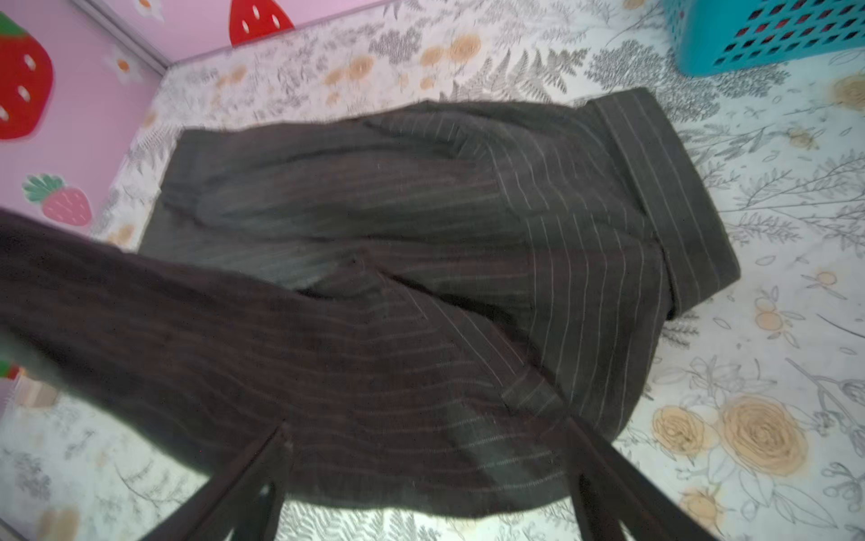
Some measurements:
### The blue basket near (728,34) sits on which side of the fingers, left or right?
right

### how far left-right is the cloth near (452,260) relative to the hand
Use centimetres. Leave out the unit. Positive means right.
2.3

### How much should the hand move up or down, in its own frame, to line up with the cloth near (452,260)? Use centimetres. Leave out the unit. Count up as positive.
-2.5

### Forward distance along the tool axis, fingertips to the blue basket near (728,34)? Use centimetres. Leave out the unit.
19.9

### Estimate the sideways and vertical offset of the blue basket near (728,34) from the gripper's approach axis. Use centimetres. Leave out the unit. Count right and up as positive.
[21.8, 12.7]

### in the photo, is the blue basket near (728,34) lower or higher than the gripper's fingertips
higher

